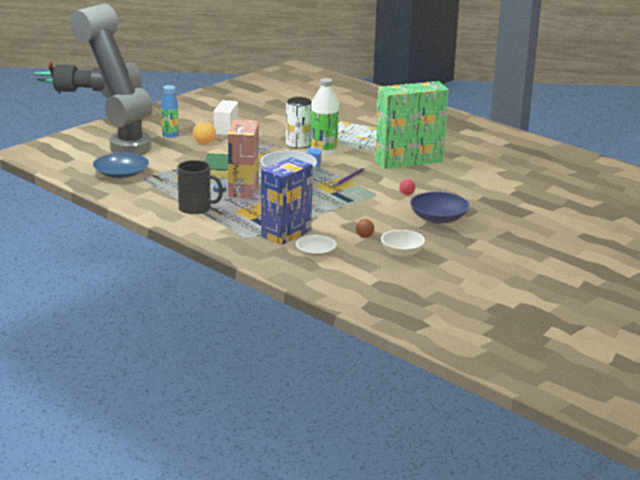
Question: Which is nearest the camera out of the bowl near (402, 242) and pixel (198, 381)?
Answer: the bowl near (402, 242)

Question: what depth is the mug near (196, 187) at
Answer: approx. 2.86m

Question: Depth to pixel (395, 161), please.
Answer: approx. 3.16m

Question: distance from camera to pixel (227, 387)?
Answer: approx. 3.35m

Question: Which lies at the greater depth: pixel (337, 39) or pixel (477, 203)?
Answer: pixel (337, 39)

